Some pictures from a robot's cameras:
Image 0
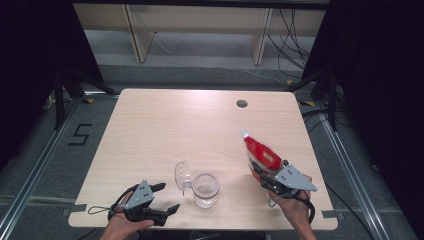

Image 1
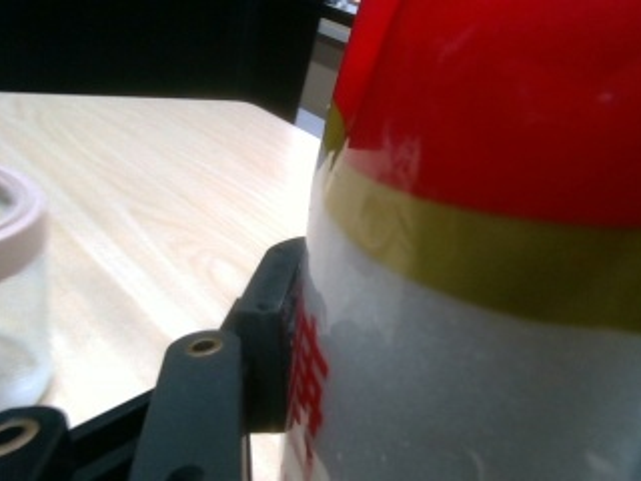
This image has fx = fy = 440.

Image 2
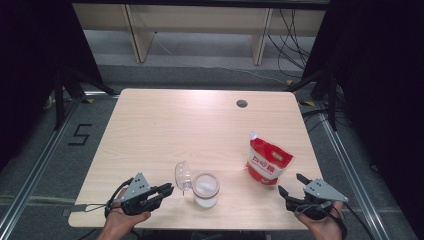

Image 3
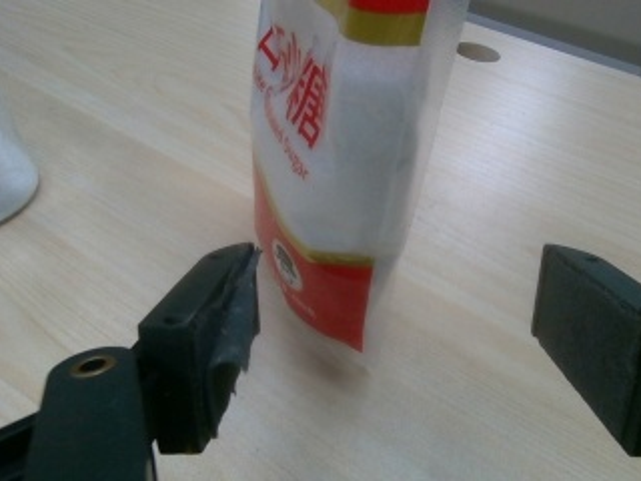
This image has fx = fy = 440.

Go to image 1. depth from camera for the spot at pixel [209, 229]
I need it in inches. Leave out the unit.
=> 14
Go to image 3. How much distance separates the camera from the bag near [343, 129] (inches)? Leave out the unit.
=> 4
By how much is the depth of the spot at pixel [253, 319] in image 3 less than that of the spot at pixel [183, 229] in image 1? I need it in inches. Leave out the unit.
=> 10
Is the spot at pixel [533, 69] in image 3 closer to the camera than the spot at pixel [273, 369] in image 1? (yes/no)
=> no
